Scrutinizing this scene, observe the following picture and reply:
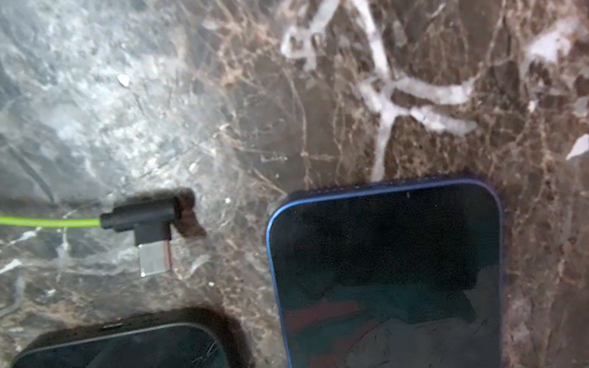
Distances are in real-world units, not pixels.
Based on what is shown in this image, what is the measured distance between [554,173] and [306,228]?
78mm

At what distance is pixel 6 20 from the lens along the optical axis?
0.370 ft

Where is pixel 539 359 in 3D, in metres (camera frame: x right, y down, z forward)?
(0.090, 0.060, 0.122)

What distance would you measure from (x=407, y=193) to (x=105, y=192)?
9.0 centimetres

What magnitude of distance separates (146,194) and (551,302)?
13.7 cm

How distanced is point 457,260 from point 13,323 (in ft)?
0.484

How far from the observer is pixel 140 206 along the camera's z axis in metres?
0.118

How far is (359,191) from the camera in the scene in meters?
0.107

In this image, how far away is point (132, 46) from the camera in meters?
0.110

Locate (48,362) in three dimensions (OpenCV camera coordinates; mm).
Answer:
(-77, 54, 139)

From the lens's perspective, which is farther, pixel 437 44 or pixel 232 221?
pixel 232 221

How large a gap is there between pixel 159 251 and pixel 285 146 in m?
0.045

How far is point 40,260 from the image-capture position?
0.135m

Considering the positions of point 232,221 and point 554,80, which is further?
point 232,221

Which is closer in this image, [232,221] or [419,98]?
[419,98]

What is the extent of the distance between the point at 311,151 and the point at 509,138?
5.9 centimetres

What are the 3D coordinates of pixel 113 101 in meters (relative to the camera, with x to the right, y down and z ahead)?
(-0.048, -0.021, 0.116)

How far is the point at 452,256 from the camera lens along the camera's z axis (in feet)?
0.355

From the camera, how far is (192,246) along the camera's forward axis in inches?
4.99

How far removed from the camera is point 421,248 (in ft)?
0.358

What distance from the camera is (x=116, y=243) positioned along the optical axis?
0.130 meters
